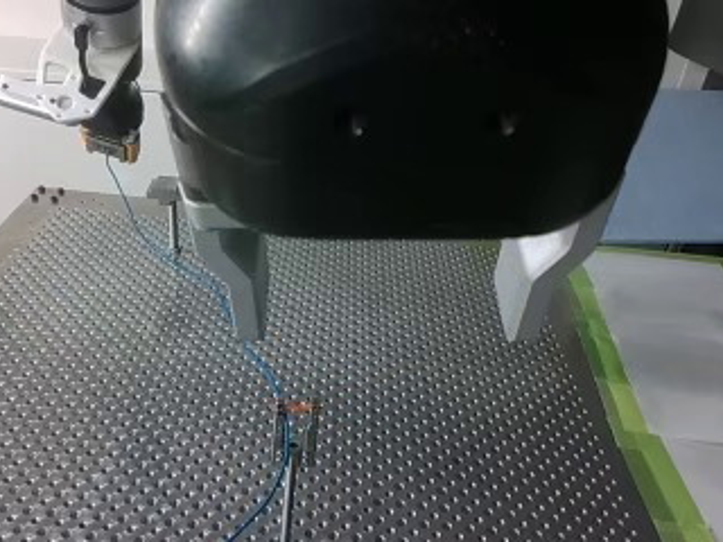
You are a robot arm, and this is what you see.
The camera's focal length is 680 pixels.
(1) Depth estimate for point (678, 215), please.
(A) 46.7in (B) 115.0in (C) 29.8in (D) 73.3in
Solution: A
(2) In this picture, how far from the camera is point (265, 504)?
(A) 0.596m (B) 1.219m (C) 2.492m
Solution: A
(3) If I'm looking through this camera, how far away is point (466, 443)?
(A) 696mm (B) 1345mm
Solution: A
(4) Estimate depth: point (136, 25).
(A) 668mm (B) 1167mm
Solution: A
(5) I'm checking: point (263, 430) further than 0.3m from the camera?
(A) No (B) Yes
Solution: B
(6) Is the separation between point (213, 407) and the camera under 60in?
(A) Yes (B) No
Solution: A
